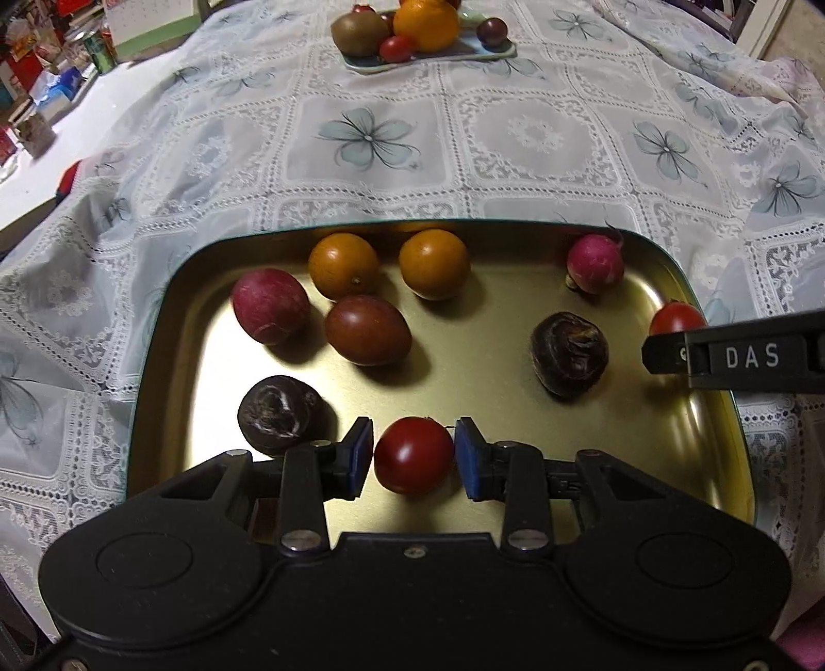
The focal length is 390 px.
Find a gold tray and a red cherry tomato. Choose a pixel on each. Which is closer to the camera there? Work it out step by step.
Gold tray: at (170, 331), depth ≈ 19.0 cm
Red cherry tomato: at (414, 462), depth ≈ 14.0 cm
Compare the depths: 14.0 < 19.0
Closer: red cherry tomato
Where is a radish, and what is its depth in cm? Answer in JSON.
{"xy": [593, 264], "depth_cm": 20.2}
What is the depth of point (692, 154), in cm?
27.3
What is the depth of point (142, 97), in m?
0.386
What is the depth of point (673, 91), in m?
0.318
